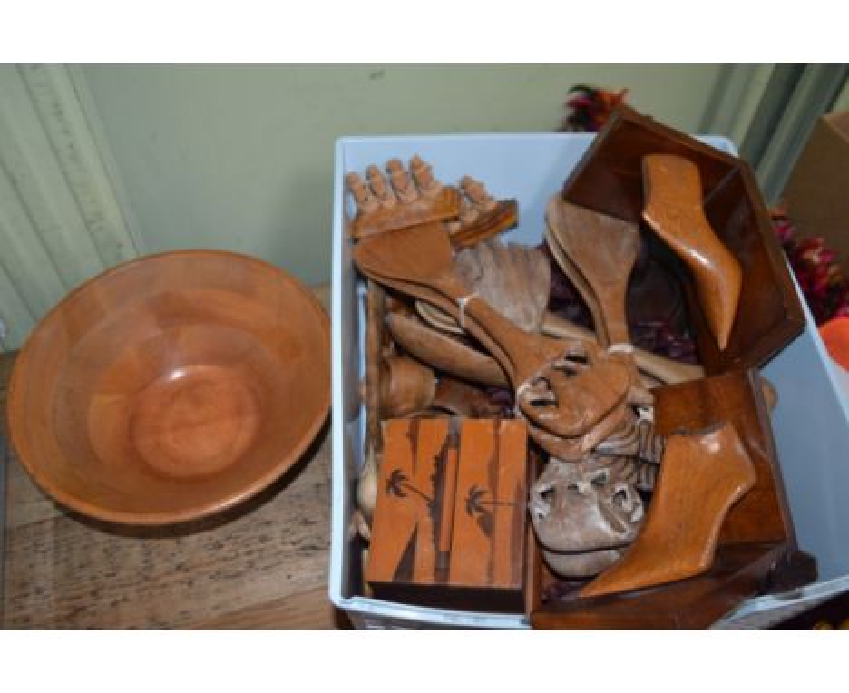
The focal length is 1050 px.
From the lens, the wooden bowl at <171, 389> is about 40.0 inches away.
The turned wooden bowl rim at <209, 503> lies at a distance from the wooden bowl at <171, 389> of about 7.6 inches.
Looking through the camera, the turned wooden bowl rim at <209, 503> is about 33.8 inches away.
